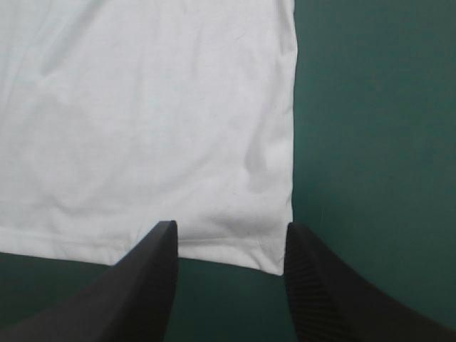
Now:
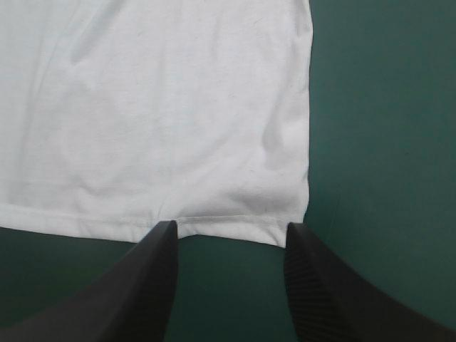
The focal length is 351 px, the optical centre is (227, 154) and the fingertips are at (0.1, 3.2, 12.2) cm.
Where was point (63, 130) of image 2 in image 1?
[34, 146]
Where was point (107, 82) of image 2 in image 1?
[80, 96]
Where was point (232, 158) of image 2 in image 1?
[214, 180]
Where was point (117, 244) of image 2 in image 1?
[94, 267]
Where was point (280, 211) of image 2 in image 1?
[263, 235]
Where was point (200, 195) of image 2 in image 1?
[181, 218]
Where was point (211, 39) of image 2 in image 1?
[192, 54]
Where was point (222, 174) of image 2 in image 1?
[204, 196]
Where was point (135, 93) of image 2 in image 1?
[110, 109]
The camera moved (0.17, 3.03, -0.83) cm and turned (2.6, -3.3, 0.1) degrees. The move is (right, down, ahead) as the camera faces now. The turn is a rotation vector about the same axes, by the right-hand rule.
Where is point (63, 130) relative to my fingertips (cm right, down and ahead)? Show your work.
In image 1: (34, 146)
Lens distortion: small
With the camera's turn undone = (34, 146) rotated by (-2.6, 3.3, -0.1) degrees = (60, 162)
Disparity in y = 162 - 130 = 32 px
Pixels from centre = 162 - 154 = 8 px
Depth = (focal length * move down - pixels from centre * move ahead) / disparity = (351 * 3.03 - 8 * (-0.83)) / 32 = (1063.53 - (-6.64)) / 32 = 1070.17 / 32 = 33.4 cm
Right of the camera = (x - centre x) * depth / focal length = (63 - 227) * 33.4 / 351 = -15.6 cm
Down from the camera = (y - centre y) * depth / focal length = (130 - 154) * 33.4 / 351 = -2.3 cm
From the fingertips = (right, down, depth) - fingertips = (-15.6, -2.3, 33.4) - (0.1, 3.2, 12.2) = (-15.7, -5.5, 21.2) cm
Between the fingers? no
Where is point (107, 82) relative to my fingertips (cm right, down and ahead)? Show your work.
In image 1: (80, 96)
Lens distortion: small
With the camera's turn undone = (80, 96) rotated by (-2.6, 3.3, -0.1) degrees = (104, 114)
Disparity in y = 114 - 82 = 32 px
Pixels from centre = 114 - 154 = -40 px
Depth = (focal length * move down - pixels from centre * move ahead) / disparity = (351 * 3.03 - (-40) * (-0.83)) / 32 = (1063.53 - 33.2) / 32 = 1030.33 / 32 = 32.2 cm
Right of the camera = (x - centre x) * depth / focal length = (107 - 227) * 32.2 / 351 = -11.0 cm
Down from the camera = (y - centre y) * depth / focal length = (82 - 154) * 32.2 / 351 = -6.6 cm
From the fingertips = (right, down, depth) - fingertips = (-11.0, -6.6, 32.2) - (0.1, 3.2, 12.2) = (-11.1, -9.8, 20.0) cm
Between the fingers? no
